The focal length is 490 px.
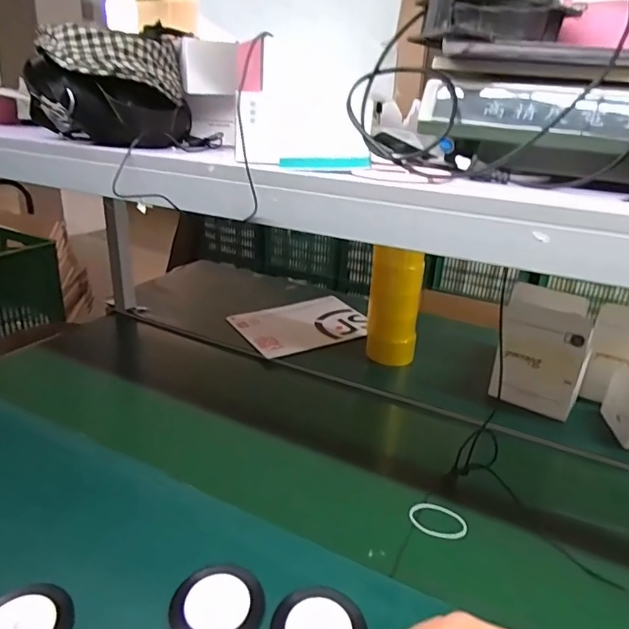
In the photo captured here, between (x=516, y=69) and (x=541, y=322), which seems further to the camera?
(x=541, y=322)

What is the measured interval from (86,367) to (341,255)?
158.0cm

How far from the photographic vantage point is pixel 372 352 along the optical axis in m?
1.10

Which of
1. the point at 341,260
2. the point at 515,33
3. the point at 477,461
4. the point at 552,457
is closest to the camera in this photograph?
the point at 515,33

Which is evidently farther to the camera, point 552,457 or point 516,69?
point 552,457

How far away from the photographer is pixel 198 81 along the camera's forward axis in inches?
27.01

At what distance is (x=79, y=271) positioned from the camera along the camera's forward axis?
2.52m

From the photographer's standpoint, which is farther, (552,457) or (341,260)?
(341,260)

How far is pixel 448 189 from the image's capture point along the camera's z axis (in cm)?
46.6

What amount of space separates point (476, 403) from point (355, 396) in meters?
0.27

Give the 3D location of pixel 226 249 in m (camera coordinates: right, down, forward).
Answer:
(-0.520, -0.384, 2.922)

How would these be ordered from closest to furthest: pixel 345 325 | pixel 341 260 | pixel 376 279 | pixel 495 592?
pixel 495 592, pixel 376 279, pixel 345 325, pixel 341 260

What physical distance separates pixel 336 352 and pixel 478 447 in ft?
1.47

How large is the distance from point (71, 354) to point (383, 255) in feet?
2.52

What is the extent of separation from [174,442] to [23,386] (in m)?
0.41

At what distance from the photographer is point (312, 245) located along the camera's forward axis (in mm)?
2727

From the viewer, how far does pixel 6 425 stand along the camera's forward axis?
3.487ft

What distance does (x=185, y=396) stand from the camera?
1334 mm

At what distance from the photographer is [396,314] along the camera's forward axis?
1065 mm

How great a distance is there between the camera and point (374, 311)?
1.07 meters

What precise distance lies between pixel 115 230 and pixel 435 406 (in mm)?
898

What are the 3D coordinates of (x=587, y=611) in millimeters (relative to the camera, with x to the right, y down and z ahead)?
(314, 342, 568)

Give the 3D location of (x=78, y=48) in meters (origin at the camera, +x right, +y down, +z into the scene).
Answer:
(-0.280, -0.315, 0.585)
